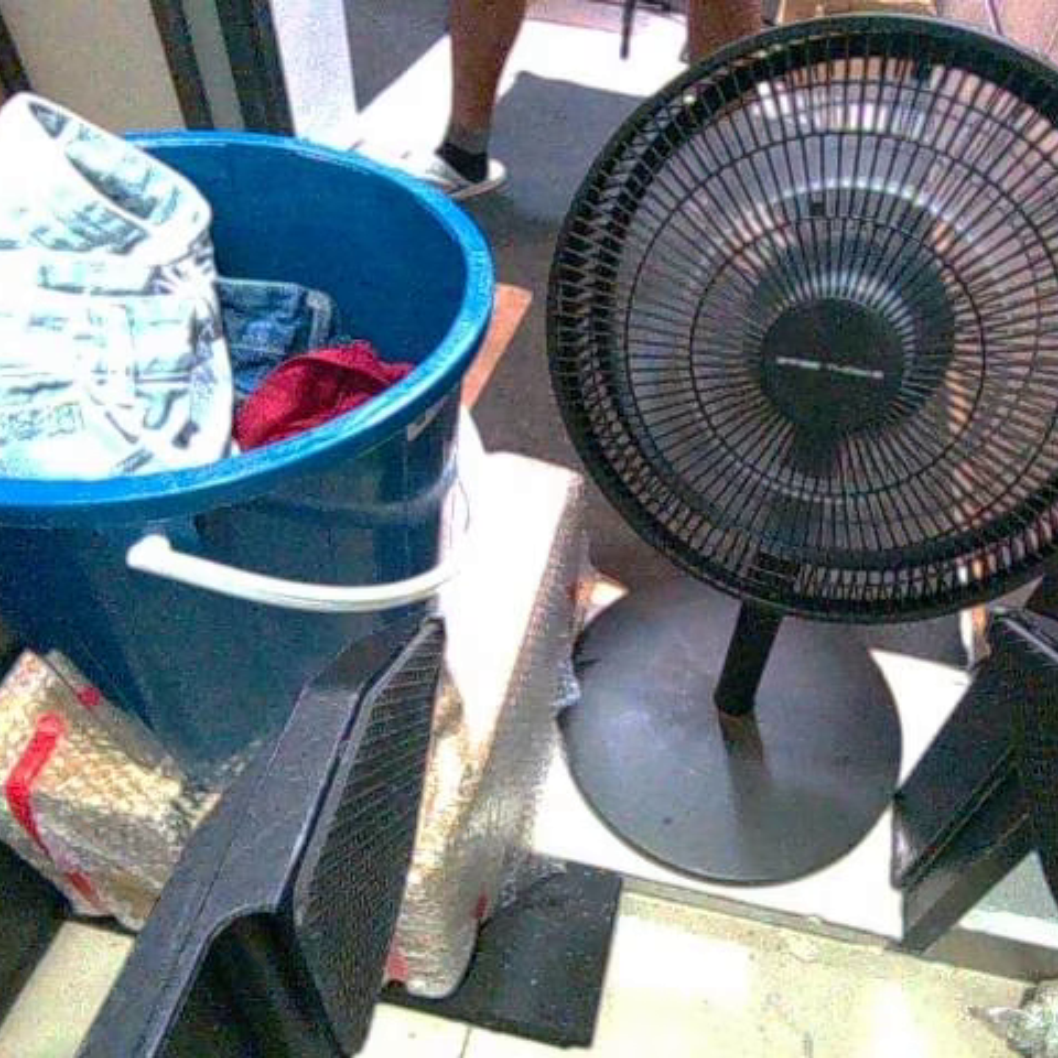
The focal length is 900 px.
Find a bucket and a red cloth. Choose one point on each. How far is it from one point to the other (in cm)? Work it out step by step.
Bucket: at (234, 585), depth ≈ 34.7 cm
Red cloth: at (318, 384), depth ≈ 55.8 cm
Offset in the image plane ≈ 11.6 cm
Depth offset = 55.8 - 34.7 = 21.1 cm
Distance = sqrt(offset in the image plane^2 + depth offset^2) = sqrt(11.6^2 + 21.1^2) = 24.1 cm
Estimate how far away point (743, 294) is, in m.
0.504
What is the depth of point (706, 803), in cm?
80.5
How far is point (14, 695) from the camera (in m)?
0.588
